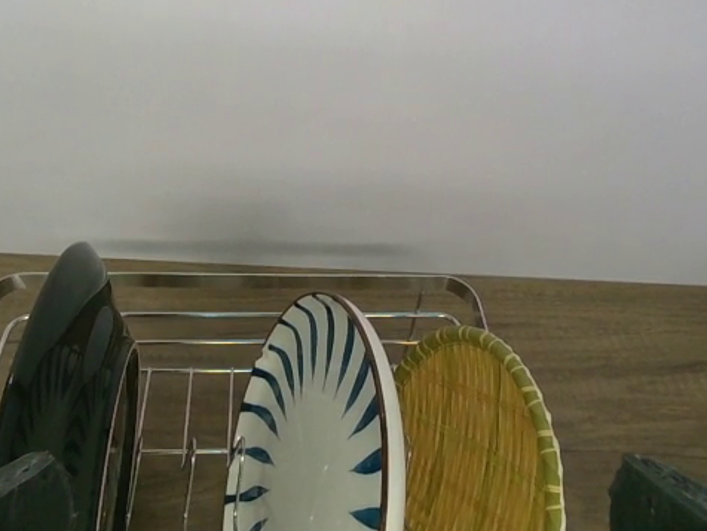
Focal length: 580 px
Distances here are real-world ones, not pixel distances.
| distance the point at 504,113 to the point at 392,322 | 190 mm |
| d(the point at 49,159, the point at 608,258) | 471 mm |
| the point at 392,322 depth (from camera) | 494 mm |
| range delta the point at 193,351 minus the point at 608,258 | -77 mm |
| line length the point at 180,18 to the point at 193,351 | 242 mm |
